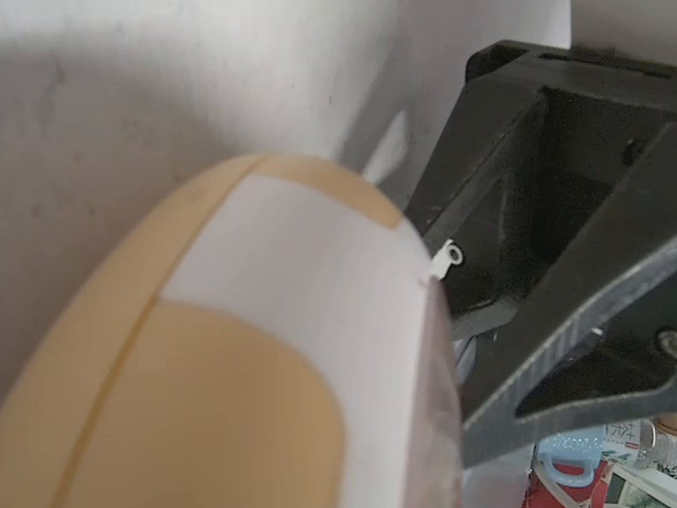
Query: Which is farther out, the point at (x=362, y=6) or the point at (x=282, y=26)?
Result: the point at (x=362, y=6)
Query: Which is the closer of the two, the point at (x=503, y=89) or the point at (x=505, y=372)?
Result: the point at (x=505, y=372)
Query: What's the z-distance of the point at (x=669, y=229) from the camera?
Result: 5.1 in
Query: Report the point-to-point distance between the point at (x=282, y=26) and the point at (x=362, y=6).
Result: 1.6 in
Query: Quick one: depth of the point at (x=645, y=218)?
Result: 5.2 in
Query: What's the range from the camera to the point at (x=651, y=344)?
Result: 6.0 in
